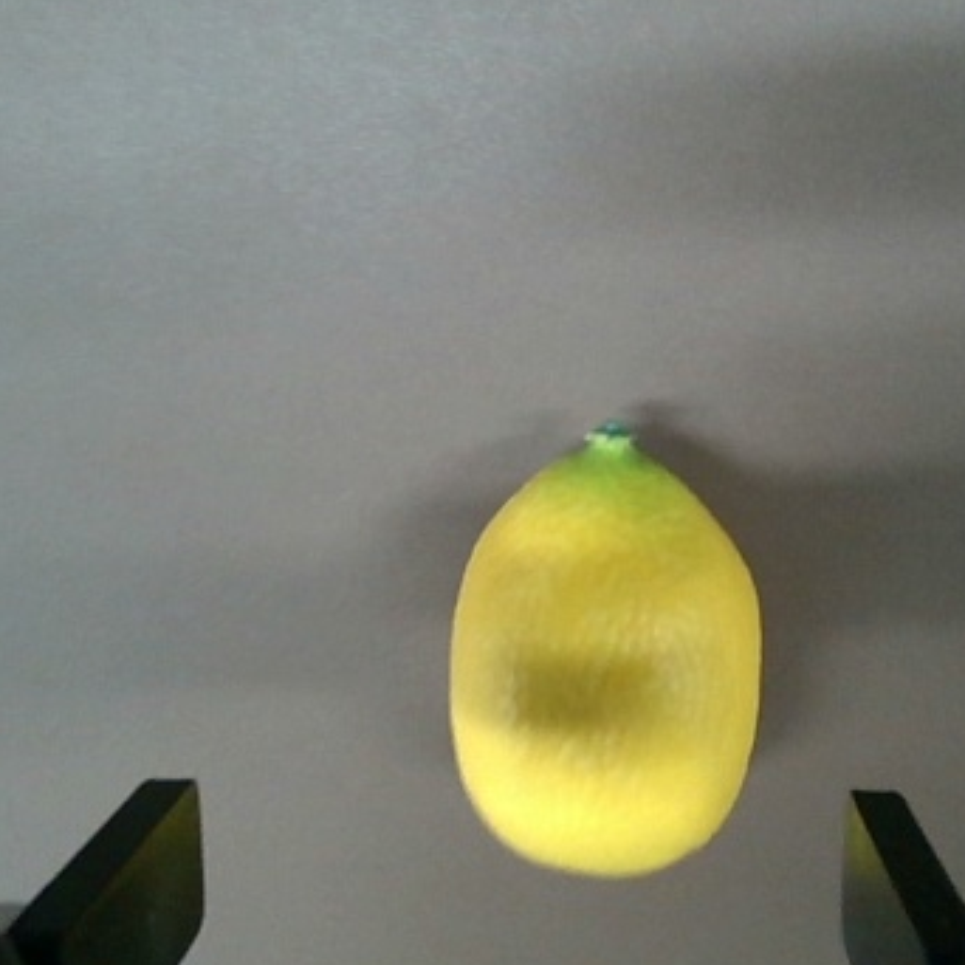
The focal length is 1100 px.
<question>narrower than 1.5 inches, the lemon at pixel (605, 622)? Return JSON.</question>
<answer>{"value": false}</answer>
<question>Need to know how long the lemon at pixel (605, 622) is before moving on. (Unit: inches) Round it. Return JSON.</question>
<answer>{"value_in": 3}</answer>
